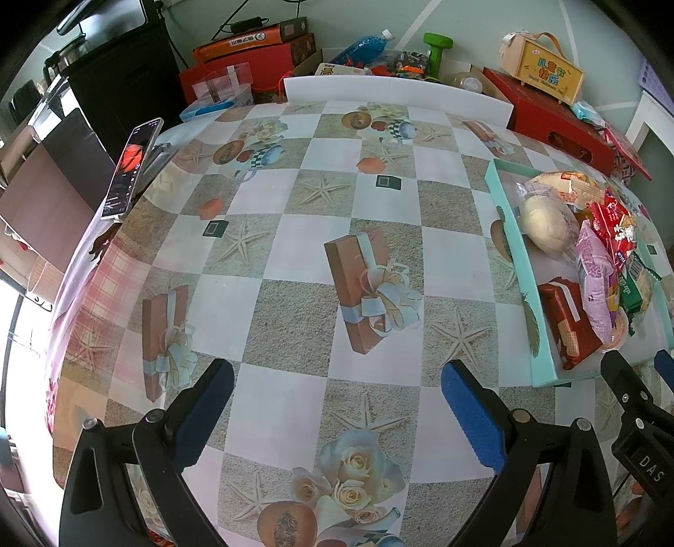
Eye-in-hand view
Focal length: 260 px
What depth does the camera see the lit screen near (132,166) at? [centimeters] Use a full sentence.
Looking through the camera, the lit screen near (132,166) is about 25.2 cm away.

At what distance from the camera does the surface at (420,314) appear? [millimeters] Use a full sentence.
From where the picture was taken, the surface at (420,314) is about 178 mm away.

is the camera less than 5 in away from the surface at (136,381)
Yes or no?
No

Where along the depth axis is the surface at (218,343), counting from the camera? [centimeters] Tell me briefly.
The surface at (218,343) is at a depth of 17.8 cm.

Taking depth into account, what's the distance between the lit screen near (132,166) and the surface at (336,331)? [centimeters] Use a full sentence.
The surface at (336,331) lies at a distance from the lit screen near (132,166) of about 36.3 cm.

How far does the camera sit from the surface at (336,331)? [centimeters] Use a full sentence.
Relative to the camera, the surface at (336,331) sits at a depth of 17.7 cm.

